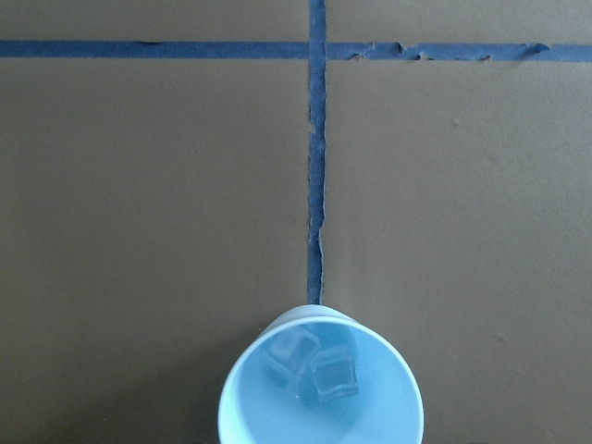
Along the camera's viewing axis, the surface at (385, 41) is 24.4 centimeters out.
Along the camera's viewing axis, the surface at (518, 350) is 24.3 centimeters out.
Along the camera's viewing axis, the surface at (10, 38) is 24.2 centimeters out.
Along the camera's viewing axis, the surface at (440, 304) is 24.3 centimeters out.
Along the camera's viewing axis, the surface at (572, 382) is 24.3 centimeters out.
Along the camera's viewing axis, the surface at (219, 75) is 24.3 centimeters out.
